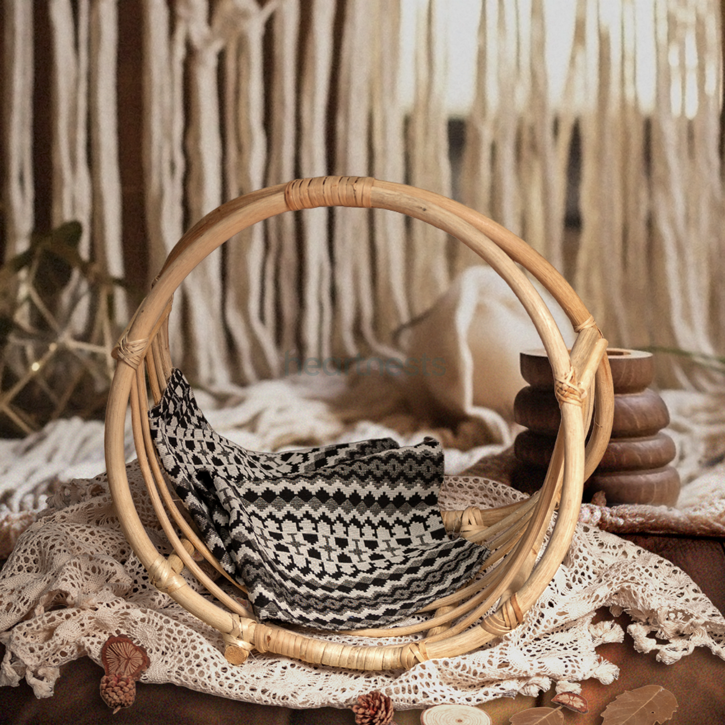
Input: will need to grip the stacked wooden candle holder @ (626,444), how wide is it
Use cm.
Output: Approx. 15.3 centimetres
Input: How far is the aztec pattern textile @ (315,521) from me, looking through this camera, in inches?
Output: Approx. 43.8 inches
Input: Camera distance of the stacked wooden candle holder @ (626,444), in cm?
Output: Approx. 124.4 centimetres
